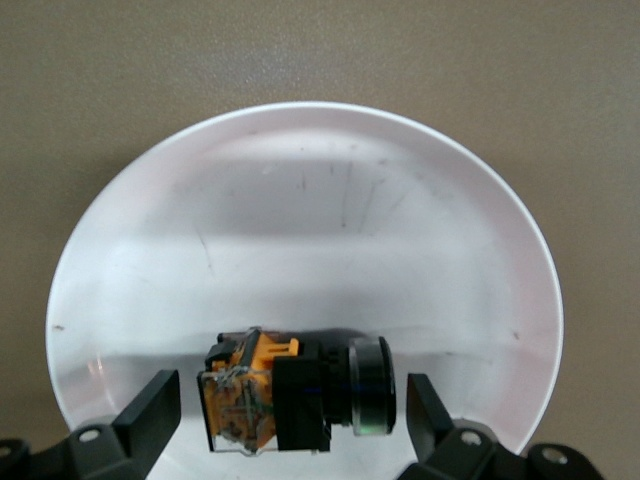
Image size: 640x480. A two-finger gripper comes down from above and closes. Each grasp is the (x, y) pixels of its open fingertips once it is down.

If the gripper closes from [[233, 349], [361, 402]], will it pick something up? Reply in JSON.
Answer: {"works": false, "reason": "too_narrow"}

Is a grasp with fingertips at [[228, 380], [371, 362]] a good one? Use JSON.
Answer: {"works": false, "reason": "too_narrow"}

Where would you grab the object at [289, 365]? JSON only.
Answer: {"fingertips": [[194, 380], [404, 362]]}

